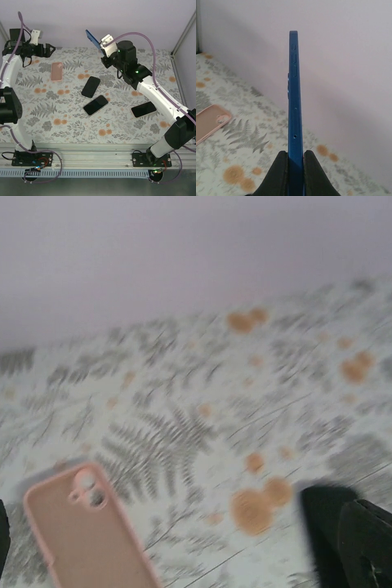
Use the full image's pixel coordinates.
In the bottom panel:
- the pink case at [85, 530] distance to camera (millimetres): 316
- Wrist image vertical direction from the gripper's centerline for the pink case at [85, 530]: down
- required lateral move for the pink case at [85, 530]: left
